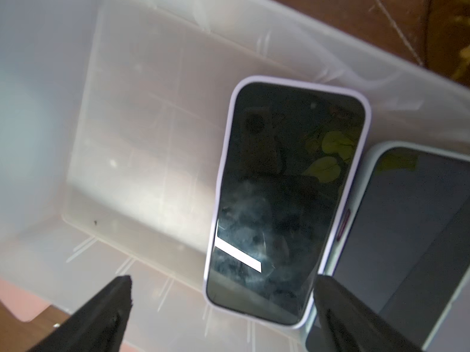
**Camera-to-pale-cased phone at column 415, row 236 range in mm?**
121 mm

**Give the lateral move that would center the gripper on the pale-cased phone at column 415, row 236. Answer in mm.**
123 mm right

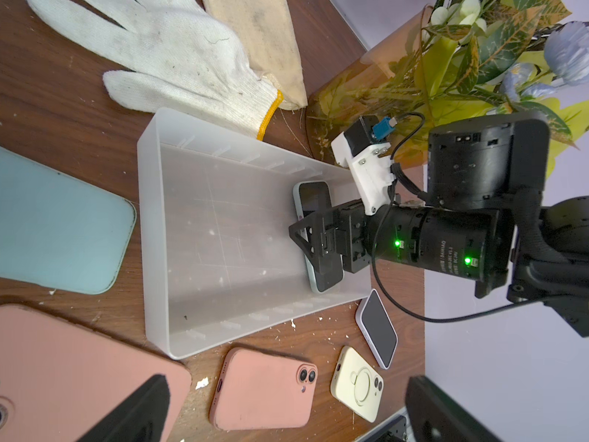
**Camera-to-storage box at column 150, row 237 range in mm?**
199 mm

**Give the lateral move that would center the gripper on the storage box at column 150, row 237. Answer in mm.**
107 mm left

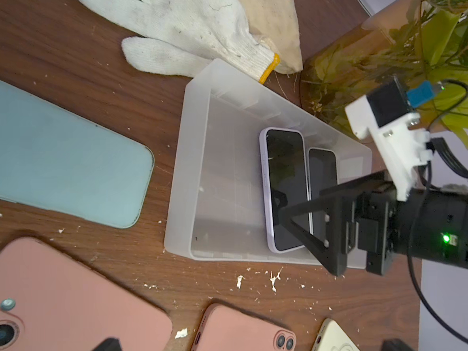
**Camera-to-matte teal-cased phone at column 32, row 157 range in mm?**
200 mm

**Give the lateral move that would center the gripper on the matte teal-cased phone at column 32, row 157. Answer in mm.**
162 mm left

